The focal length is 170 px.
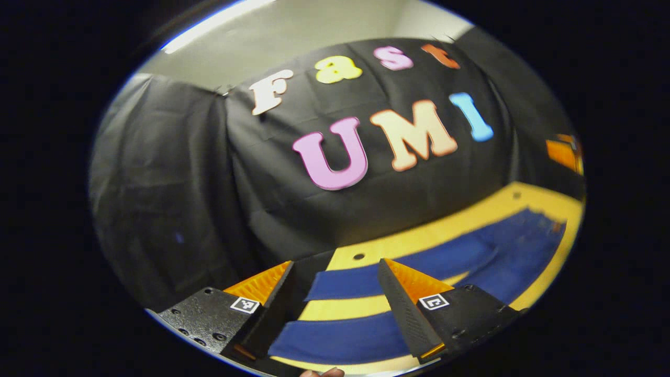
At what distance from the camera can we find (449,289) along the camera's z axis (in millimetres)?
68

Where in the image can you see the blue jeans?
[366,277]

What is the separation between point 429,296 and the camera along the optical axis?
2.42 inches

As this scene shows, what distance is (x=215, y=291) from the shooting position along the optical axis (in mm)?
60

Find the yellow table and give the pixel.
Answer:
(419,238)

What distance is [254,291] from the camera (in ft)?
0.26

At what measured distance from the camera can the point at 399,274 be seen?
0.10 m
